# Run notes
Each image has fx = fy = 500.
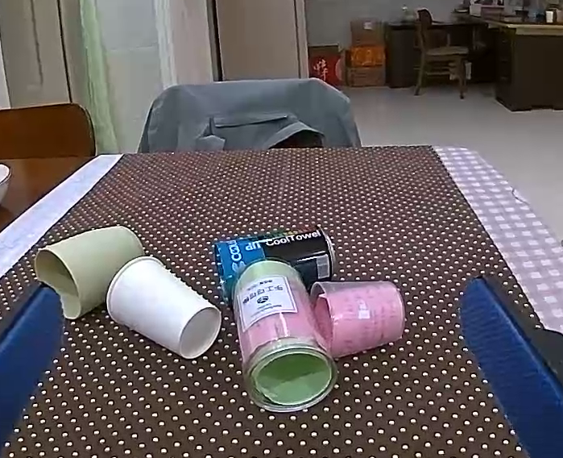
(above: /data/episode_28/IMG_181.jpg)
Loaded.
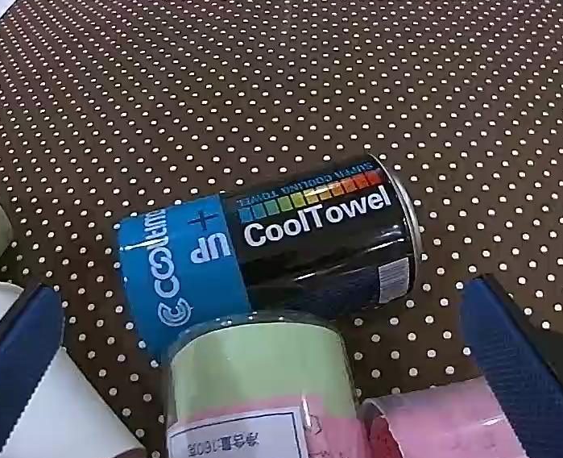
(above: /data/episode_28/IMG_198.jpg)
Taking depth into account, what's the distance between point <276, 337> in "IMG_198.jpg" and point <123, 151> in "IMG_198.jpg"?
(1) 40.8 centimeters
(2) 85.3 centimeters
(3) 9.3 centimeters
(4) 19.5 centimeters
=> 4
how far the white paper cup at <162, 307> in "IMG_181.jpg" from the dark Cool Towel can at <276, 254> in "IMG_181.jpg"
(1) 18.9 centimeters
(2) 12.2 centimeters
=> 2
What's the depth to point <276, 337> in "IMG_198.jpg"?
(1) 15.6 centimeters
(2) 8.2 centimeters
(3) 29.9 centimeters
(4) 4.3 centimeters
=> 1
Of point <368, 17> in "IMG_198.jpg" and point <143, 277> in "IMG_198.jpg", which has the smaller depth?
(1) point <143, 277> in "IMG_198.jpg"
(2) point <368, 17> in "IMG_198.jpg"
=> 1
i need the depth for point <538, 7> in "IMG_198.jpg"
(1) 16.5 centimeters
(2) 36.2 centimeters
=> 2
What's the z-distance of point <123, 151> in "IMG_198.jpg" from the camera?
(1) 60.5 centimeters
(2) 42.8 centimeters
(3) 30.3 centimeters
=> 3
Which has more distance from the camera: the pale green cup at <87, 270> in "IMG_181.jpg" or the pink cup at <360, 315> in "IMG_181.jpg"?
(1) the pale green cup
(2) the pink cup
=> 1
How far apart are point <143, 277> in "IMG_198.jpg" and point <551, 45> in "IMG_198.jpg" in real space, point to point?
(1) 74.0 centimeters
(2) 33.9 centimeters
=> 2
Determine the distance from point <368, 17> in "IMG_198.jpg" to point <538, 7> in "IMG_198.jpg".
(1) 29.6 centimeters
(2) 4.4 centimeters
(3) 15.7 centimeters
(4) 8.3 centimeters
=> 3
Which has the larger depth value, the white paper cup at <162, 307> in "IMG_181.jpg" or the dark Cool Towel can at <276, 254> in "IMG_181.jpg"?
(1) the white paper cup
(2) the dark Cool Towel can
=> 2
